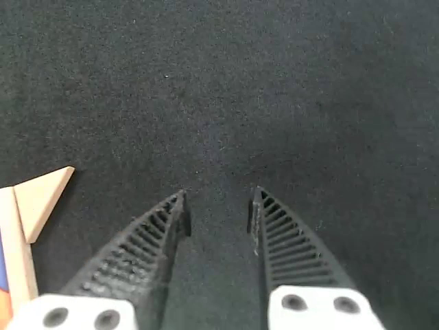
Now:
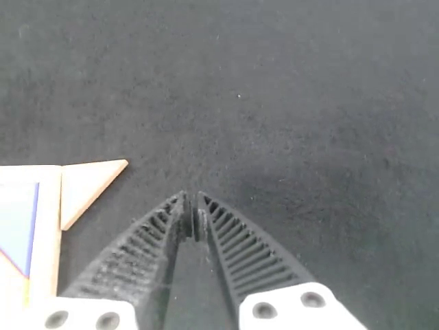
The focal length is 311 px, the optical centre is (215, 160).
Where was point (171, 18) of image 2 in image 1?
[85, 14]
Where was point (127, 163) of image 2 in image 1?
[74, 169]
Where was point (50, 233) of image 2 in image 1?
[18, 247]
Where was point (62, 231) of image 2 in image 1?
[30, 243]
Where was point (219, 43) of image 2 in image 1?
[137, 27]
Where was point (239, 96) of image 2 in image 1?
[167, 76]
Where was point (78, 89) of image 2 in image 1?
[12, 109]
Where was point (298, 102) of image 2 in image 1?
[225, 68]
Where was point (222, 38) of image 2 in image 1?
[139, 21]
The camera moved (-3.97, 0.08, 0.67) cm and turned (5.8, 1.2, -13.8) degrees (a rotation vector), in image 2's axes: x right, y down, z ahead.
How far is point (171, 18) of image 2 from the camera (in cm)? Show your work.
Same point in image 1: (85, 14)
Lens distortion: small
Without the rotation = (85, 14) rotated by (-5.8, -1.2, 13.8) degrees = (117, 24)
Parallax in x = 117 - 171 = -54 px
Pixels from centre = 117 - 215 = -98 px
Depth = (focal length * move right - pixels from centre * move ahead) / parallax = (311 * (-3.97) - (-98) * 0.67) / (-54) = (-1234.67 - (-65.66)) / (-54) = -1169.01 / (-54) = 21.6 cm
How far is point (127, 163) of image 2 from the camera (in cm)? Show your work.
Same point in image 1: (74, 169)
Lens distortion: small
Without the rotation = (74, 169) rotated by (-5.8, -1.2, 13.8) degrees = (64, 165)
Parallax in x = 64 - 127 = -63 px
Pixels from centre = 64 - 215 = -151 px
Depth = (focal length * move right - pixels from centre * move ahead) / parallax = (311 * (-3.97) - (-151) * 0.67) / (-63) = (-1234.67 - (-101.17)) / (-63) = -1133.5 / (-63) = 18.0 cm
